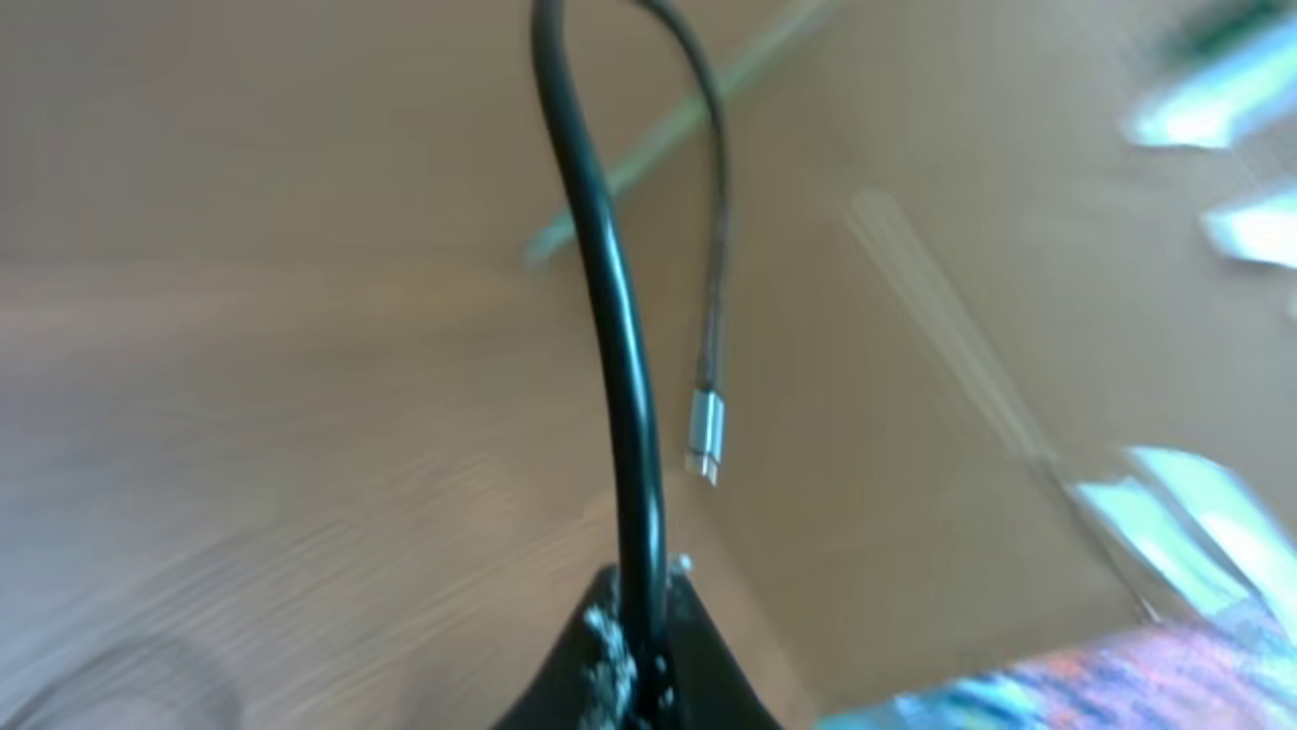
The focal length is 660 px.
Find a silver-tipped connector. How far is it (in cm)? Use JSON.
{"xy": [710, 406], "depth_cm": 96.6}
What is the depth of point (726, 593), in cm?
95.2
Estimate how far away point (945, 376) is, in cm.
81.3
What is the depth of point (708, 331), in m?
0.95
